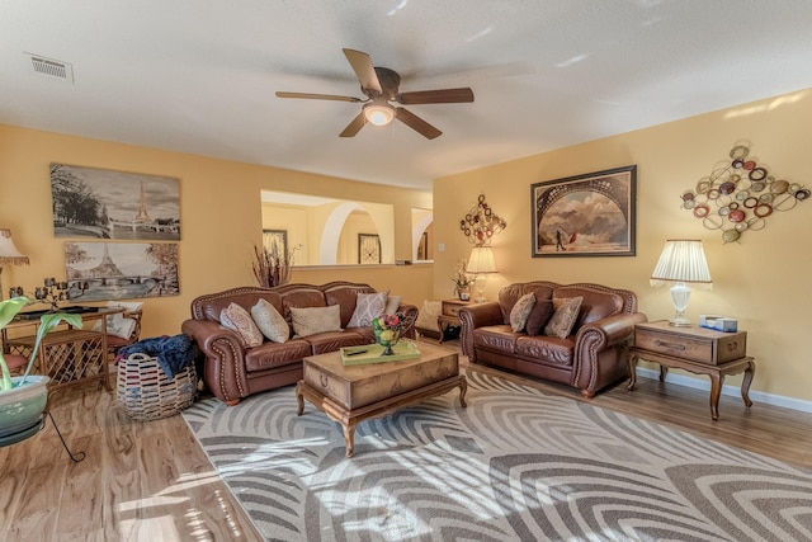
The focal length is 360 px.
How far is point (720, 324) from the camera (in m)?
2.887
